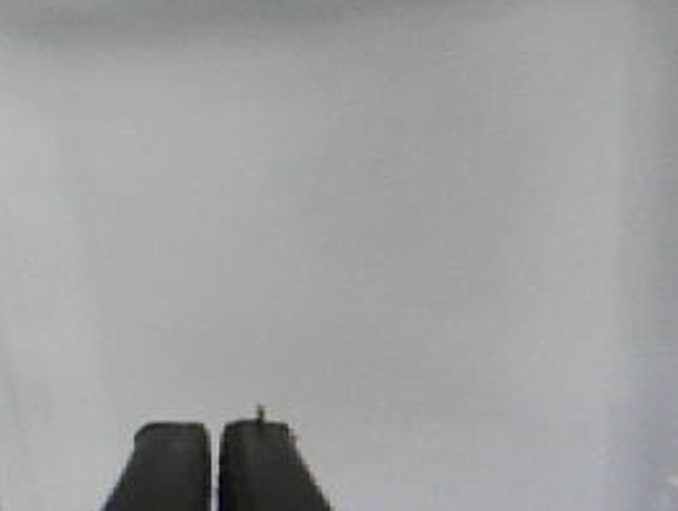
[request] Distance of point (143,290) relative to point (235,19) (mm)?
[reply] Somewhere around 111 mm.
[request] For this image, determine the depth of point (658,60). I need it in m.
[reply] About 0.458 m.
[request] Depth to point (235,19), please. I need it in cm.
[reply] I'd estimate 42.2 cm.
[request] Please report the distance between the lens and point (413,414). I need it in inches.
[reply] I'd say 20.7 in.
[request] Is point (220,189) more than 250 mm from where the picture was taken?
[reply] Yes
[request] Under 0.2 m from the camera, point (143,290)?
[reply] No
